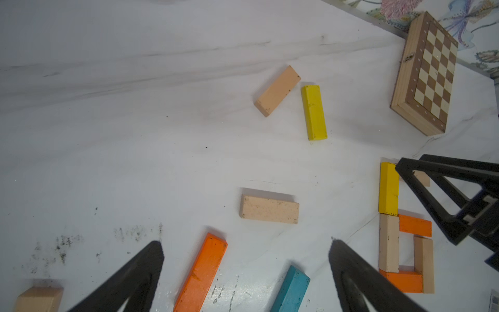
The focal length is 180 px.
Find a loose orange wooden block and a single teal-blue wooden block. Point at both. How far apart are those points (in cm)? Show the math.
Loose orange wooden block: at (201, 272), depth ≈ 21.7 cm
Single teal-blue wooden block: at (292, 290), depth ≈ 24.5 cm
Difference across the image ≈ 12.7 cm
Depth difference = 24.5 - 21.7 = 2.8 cm
Total distance = sqrt(difference across the image^2 + depth difference^2) = sqrt(12.7^2 + 2.8^2) = 13.0 cm
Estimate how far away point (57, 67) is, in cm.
21.0
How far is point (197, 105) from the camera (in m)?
0.252
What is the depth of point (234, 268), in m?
0.241
